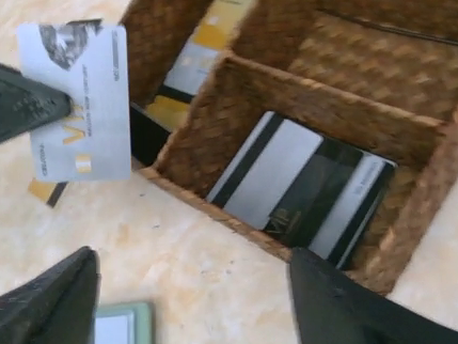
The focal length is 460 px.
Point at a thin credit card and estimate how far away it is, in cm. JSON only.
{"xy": [299, 185], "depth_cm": 32.4}
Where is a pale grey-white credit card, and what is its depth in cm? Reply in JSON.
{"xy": [69, 53], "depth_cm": 23.3}
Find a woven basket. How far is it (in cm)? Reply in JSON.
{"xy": [368, 51], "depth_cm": 34.2}
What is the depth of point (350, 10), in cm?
34.6
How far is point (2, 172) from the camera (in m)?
0.497
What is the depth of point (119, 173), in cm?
26.0
